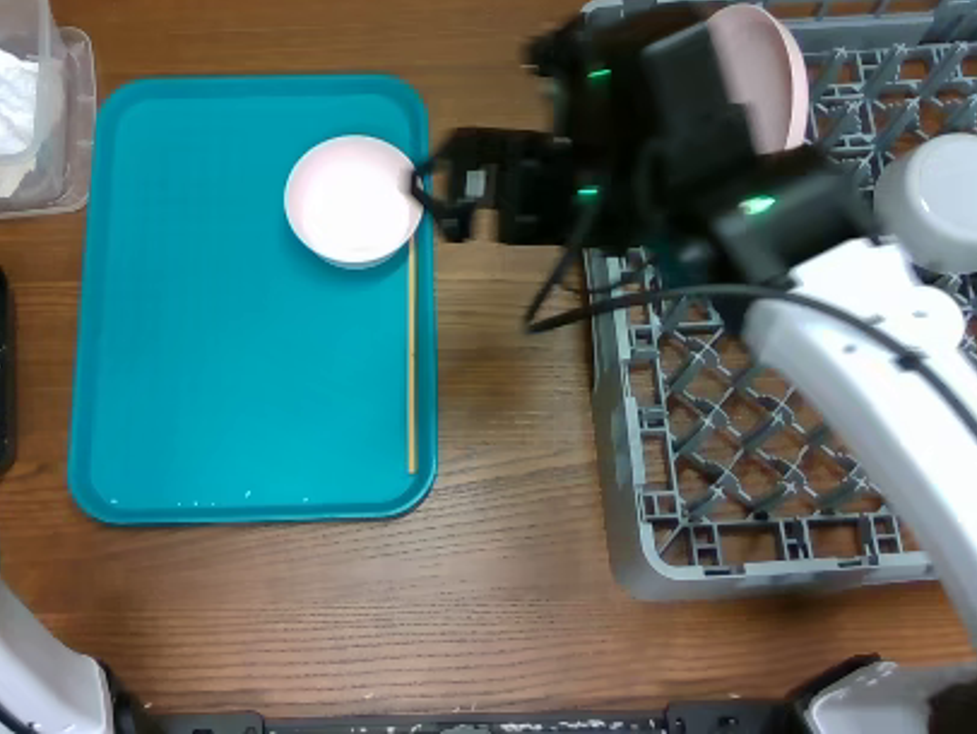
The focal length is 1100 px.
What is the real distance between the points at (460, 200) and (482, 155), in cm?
3.1
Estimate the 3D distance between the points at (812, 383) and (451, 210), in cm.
23.2
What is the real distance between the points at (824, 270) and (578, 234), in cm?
17.7
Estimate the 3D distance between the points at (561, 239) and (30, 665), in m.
0.383
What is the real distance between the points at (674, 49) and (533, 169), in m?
0.135
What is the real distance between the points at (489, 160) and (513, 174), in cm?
2.2
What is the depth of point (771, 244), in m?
0.488
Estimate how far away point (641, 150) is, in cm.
57.1
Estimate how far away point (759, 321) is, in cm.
49.9
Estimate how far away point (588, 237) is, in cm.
63.2
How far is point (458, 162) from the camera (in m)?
0.632
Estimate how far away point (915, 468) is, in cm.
44.5
